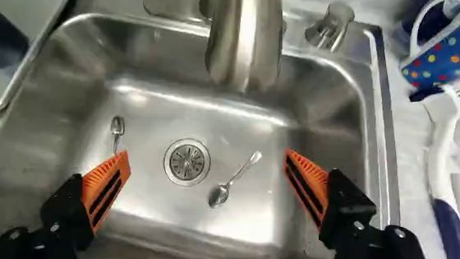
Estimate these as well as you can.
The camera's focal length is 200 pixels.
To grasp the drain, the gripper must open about 112 millimetres.
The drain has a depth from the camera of 485 millimetres.
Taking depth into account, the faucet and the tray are 408 millimetres apart.
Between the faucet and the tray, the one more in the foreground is the faucet.
